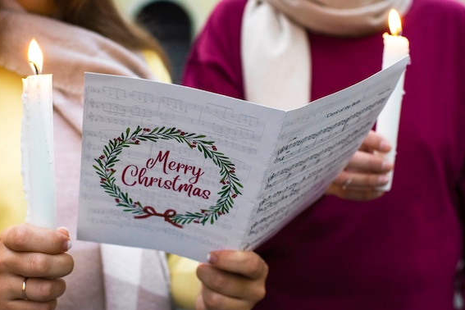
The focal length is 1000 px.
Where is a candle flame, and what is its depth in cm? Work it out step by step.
Position in the image: (35, 56)
Edges: (32, 39), (38, 74)
Size in pixels = √((38 - 32)² + (74 - 39)²) = 36 px
Real size ≈ 3.1 cm
Depth = focal length × real size / size in pixels = 1000 × 3.1 / 36 = 86.1 cm
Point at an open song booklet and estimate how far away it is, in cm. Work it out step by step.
Position in the image: (210, 161)
Edges: (82, 183), (370, 129)
Size in pixels = √((370 - 82)² + (183 - 129)²) = 293 px
Real size ≈ 27.7 cm
Depth = focal length × real size / size in pixels = 1000 × 27.7 / 293 = 94.5 cm
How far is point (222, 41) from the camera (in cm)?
138.5
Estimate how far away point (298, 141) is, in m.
0.94
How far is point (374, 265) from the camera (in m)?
1.34
